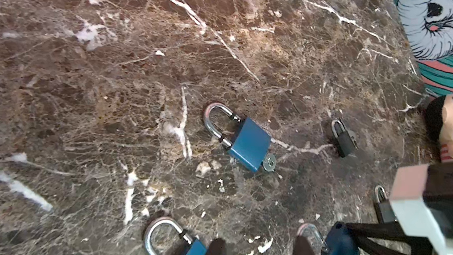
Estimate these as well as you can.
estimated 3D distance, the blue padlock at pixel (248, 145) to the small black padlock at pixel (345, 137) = 18.0 cm.
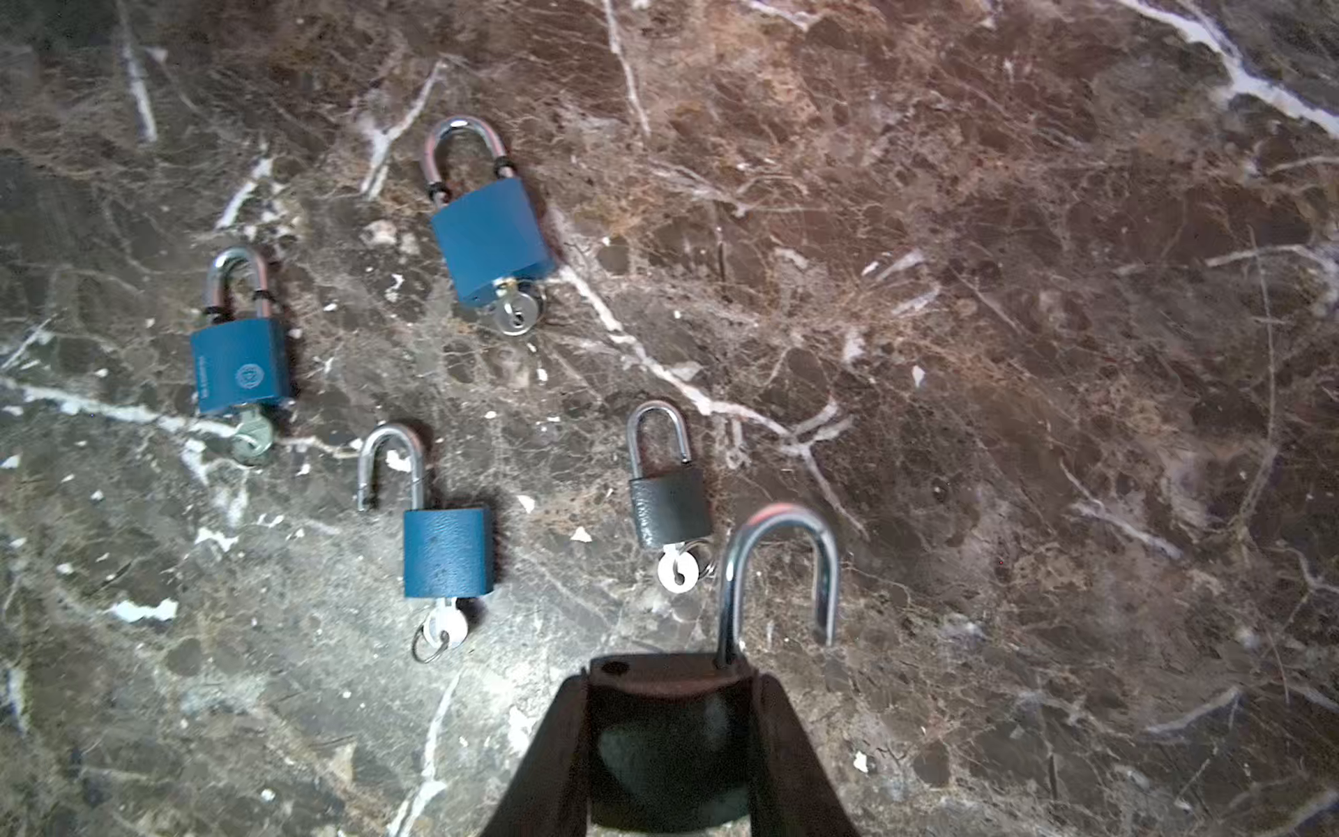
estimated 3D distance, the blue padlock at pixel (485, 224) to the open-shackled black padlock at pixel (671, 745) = 19.7 cm.
